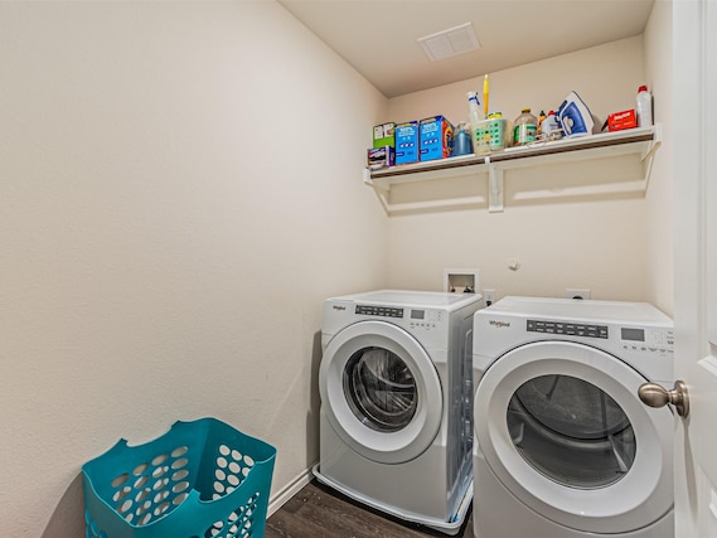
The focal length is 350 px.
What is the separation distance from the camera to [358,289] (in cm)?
223

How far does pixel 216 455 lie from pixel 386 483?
75 centimetres

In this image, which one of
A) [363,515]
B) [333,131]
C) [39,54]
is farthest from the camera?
[333,131]

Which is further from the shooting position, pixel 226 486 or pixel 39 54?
pixel 226 486

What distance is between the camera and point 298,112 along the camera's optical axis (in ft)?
5.81

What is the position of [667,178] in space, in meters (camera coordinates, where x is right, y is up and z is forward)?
(1.23, 0.36, 1.39)

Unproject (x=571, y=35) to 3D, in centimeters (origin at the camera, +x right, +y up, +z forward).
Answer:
(112, 122, 185)

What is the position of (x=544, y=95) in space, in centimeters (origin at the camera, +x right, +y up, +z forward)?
(110, 102, 207)

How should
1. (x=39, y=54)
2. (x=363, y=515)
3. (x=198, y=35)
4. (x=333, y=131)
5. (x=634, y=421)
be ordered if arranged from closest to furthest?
1. (x=39, y=54)
2. (x=634, y=421)
3. (x=198, y=35)
4. (x=363, y=515)
5. (x=333, y=131)

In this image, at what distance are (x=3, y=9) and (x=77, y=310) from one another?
0.75 meters

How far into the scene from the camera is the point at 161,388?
3.93 feet

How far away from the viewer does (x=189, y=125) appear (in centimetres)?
129

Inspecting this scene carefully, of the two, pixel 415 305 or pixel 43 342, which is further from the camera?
pixel 415 305

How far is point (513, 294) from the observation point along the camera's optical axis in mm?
2121

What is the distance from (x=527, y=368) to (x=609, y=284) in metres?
1.03

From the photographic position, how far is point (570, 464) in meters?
1.29

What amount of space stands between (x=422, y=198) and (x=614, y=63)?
4.11 feet

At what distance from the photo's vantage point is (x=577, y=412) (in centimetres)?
129

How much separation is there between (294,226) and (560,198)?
1508 millimetres

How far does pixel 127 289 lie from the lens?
1112 mm

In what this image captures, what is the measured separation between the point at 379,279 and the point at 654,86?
1.74 metres

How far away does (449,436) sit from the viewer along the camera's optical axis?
1.49 m

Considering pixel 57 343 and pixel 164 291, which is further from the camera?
pixel 164 291
